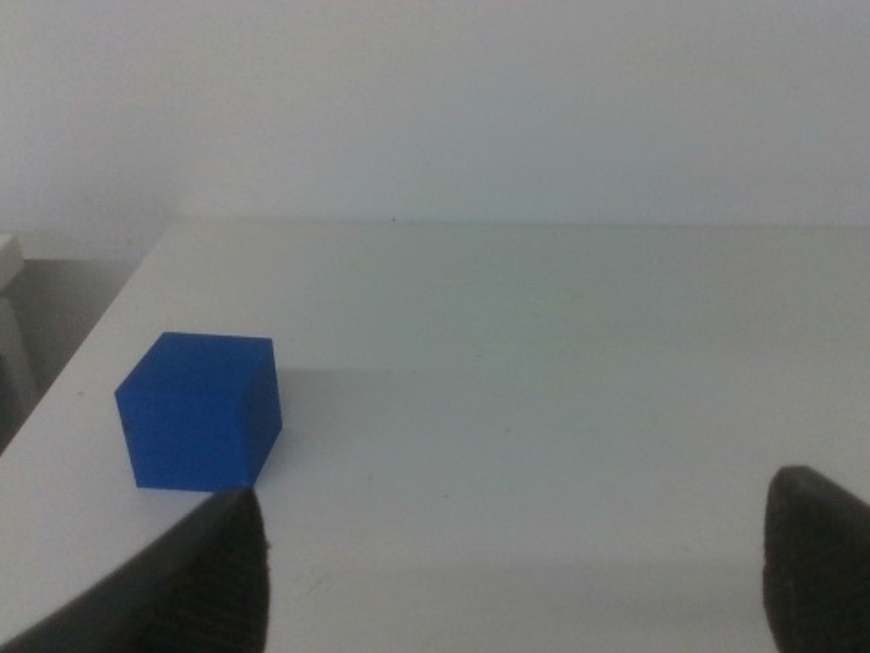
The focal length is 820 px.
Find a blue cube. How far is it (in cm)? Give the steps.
Pixel: (198, 412)
Endpoints: (118, 411), (280, 411)
Apparent size = 280 - 118 = 162 px
True size ≈ 7.1 cm
Distance from the camera = focal length × true size / apparent size = 820 × 7.1 / 162 = 35.9 cm
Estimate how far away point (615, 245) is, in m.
0.608
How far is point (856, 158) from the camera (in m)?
0.612
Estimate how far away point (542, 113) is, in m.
0.595
